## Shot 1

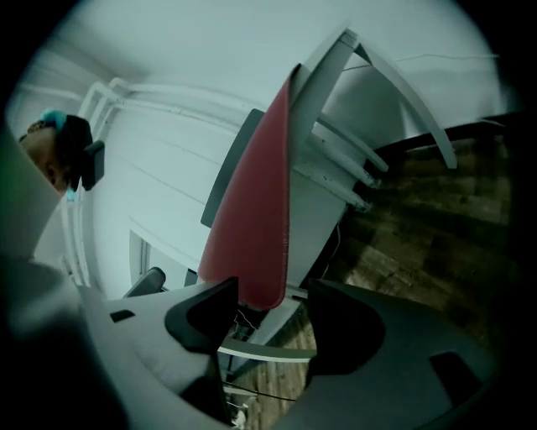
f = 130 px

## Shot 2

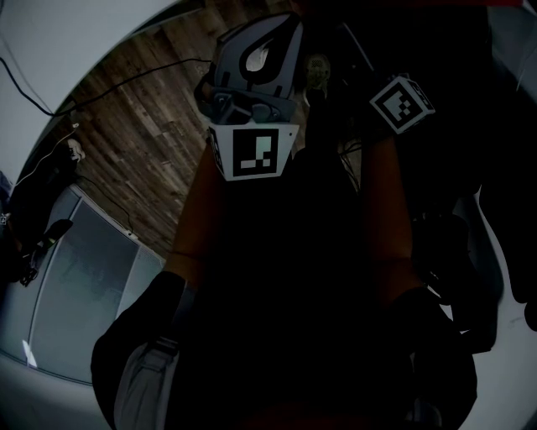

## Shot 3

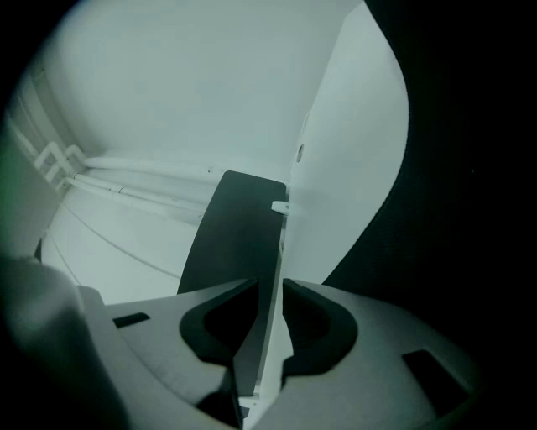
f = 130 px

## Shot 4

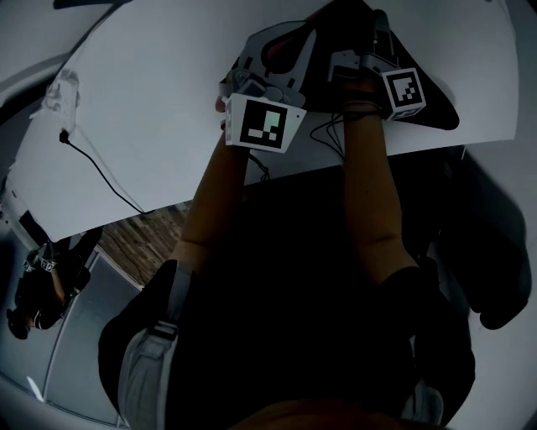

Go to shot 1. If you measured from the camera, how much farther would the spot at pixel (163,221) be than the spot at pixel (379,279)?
The spot at pixel (163,221) is 389mm farther back.

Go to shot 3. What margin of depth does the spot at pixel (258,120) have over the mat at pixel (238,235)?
104mm.

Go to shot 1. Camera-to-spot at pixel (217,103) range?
That's 786mm.

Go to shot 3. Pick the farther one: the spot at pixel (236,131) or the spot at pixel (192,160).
The spot at pixel (192,160) lies farther out.

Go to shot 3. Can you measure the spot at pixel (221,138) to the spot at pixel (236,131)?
roughly 89mm

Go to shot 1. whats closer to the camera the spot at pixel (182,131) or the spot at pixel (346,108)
I'd say the spot at pixel (346,108).

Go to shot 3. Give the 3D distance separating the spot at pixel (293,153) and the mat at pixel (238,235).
It comes to 469mm.

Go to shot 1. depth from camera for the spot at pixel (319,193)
Approximately 969mm.

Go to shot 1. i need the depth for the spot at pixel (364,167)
Looks like 982mm.

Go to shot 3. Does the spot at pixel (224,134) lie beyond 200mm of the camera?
Yes.

